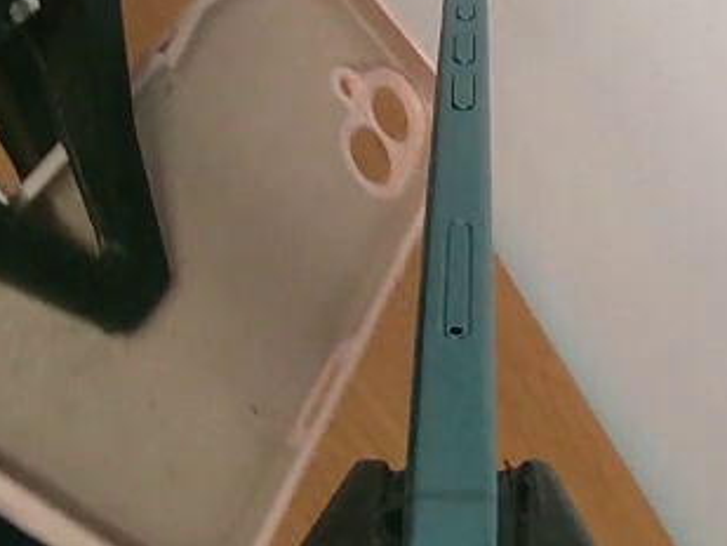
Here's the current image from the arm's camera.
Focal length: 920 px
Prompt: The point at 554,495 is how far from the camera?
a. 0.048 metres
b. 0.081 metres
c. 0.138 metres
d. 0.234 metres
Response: b

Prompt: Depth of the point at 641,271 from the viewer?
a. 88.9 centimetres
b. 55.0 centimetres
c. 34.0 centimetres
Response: b

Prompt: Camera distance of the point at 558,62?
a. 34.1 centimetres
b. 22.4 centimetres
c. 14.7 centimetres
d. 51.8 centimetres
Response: d

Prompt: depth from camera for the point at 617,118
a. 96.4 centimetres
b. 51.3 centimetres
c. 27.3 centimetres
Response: b

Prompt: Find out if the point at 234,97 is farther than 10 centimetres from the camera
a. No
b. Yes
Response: b

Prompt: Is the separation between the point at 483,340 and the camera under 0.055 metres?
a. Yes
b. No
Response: b

